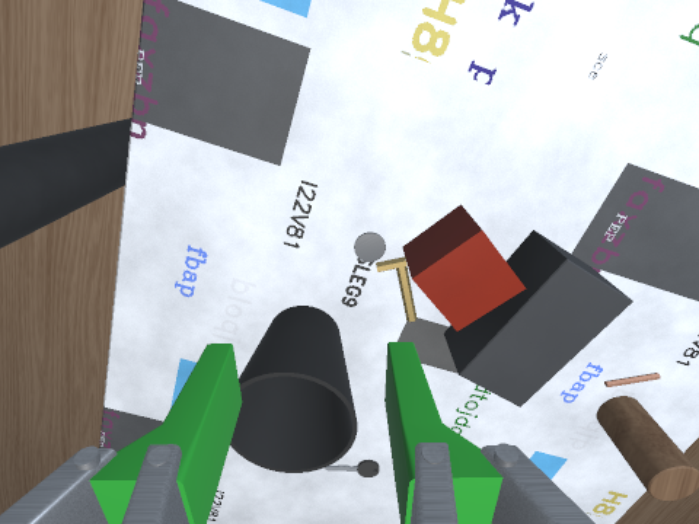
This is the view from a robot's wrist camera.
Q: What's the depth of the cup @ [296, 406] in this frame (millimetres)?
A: about 310 mm
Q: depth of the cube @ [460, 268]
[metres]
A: about 0.254 m
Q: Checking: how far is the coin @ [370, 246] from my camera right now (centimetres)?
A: about 30.1 cm
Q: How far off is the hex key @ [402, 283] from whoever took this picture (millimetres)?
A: about 308 mm
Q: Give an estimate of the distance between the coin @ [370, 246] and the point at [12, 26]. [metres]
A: about 1.279 m
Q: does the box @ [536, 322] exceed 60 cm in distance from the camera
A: no
